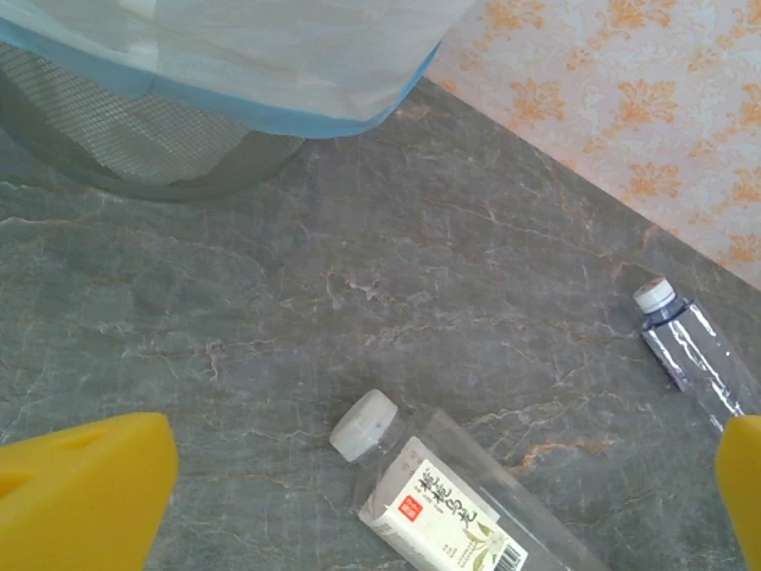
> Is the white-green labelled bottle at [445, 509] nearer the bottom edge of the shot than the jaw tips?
Yes.
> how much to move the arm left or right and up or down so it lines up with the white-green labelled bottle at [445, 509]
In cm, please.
Right 0.1cm / down 18.7cm.
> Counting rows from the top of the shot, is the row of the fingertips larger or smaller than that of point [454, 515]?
Smaller.
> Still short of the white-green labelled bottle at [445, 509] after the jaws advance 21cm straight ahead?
No.
